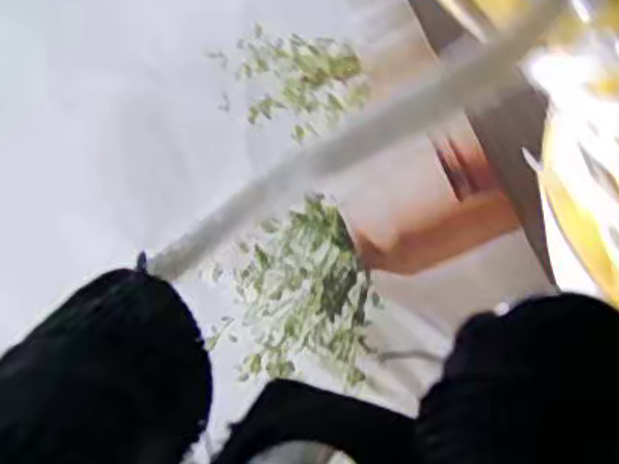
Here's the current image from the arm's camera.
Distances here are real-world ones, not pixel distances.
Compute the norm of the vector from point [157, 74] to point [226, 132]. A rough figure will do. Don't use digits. seven centimetres
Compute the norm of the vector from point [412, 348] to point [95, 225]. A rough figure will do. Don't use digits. twenty-three centimetres
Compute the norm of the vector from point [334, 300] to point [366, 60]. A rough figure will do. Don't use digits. seventeen centimetres
